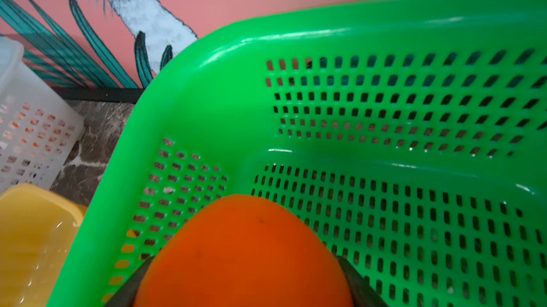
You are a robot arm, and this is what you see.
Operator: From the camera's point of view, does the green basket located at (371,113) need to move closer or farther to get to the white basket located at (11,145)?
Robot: farther
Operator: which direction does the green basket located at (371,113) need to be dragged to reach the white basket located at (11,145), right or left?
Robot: left
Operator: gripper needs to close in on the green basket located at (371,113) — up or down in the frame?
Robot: up
